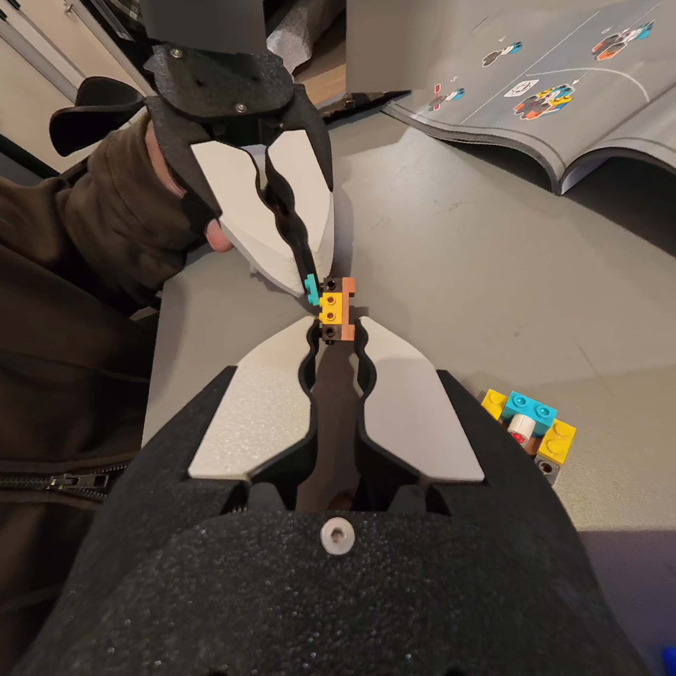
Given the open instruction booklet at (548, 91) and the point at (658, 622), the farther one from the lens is the open instruction booklet at (548, 91).
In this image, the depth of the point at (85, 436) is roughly 8.8 in.
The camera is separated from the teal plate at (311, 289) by 5.9 in.
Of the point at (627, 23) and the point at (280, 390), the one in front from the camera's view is the point at (280, 390).
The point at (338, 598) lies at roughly 1.7 in from the camera.
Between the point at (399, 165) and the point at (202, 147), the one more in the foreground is the point at (202, 147).
